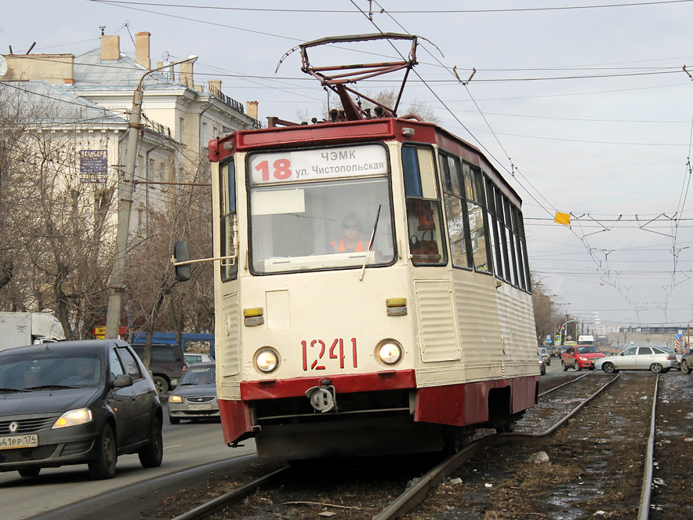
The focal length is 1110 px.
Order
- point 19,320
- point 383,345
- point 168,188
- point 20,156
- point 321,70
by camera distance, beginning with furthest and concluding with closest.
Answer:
point 168,188, point 19,320, point 20,156, point 321,70, point 383,345

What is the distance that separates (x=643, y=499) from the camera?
893 centimetres

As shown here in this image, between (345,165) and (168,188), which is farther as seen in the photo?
(168,188)

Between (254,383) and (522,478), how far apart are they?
120 inches

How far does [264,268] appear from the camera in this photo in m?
10.0

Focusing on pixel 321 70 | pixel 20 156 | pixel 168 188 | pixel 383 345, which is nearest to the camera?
pixel 383 345

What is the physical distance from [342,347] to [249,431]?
114cm

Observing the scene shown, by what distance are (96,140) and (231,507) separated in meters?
45.7

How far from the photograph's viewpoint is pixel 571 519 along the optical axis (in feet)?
27.8

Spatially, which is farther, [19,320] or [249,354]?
[19,320]

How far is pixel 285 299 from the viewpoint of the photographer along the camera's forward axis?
9.87 meters

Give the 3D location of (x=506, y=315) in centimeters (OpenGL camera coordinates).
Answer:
(185, -64, -1283)

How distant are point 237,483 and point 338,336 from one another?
2.22 metres

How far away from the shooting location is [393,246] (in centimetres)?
996

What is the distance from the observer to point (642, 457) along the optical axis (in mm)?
12930

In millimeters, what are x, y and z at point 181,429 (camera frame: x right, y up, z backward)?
(-3454, -3544, -23233)

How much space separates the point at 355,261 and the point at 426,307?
0.75 metres

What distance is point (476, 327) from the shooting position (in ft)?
35.6

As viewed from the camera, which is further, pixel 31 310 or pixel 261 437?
pixel 31 310

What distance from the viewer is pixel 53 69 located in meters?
67.1

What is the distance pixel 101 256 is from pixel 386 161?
26772mm

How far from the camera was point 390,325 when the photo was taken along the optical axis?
974cm

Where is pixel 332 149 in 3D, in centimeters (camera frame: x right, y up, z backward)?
(-13, 101, -1014)
